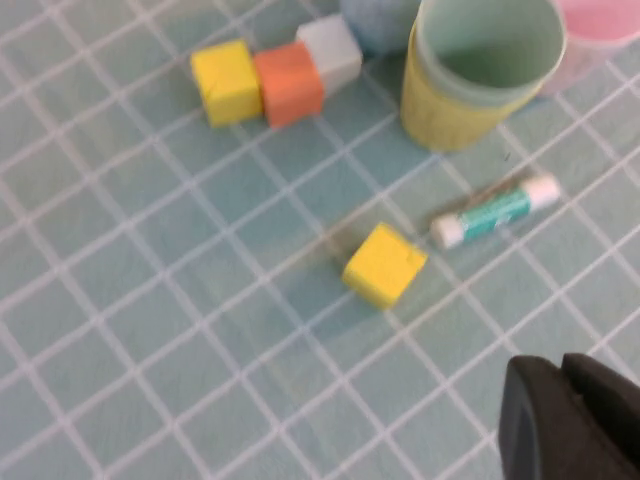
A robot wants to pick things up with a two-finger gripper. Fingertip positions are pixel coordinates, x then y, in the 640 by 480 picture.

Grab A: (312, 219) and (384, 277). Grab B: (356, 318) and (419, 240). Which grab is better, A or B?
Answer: B

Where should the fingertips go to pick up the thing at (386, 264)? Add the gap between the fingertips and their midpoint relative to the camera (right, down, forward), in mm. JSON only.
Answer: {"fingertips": [[342, 245], [418, 300]], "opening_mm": 57, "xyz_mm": [36, 16, 374]}

